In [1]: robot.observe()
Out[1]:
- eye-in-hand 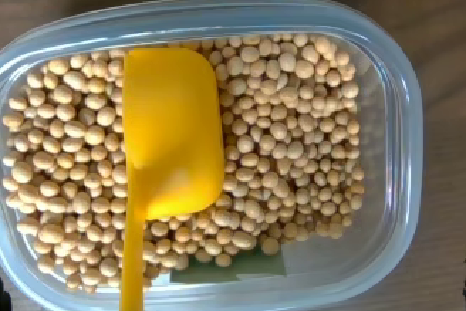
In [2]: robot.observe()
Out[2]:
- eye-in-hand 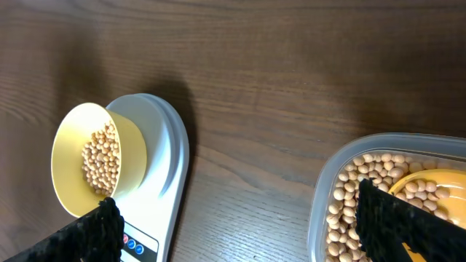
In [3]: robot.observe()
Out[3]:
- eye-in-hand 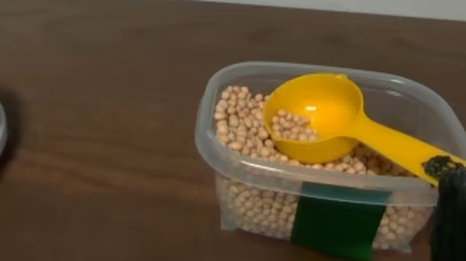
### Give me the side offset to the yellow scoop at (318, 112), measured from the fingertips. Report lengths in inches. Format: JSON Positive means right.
{"right_in": 3.5}

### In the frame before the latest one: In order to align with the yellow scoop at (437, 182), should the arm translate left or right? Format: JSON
{"value": "right"}

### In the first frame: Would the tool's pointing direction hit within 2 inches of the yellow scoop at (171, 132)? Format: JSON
{"value": true}

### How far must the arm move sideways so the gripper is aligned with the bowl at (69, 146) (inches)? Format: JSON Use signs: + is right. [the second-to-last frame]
{"right_in": -7.5}

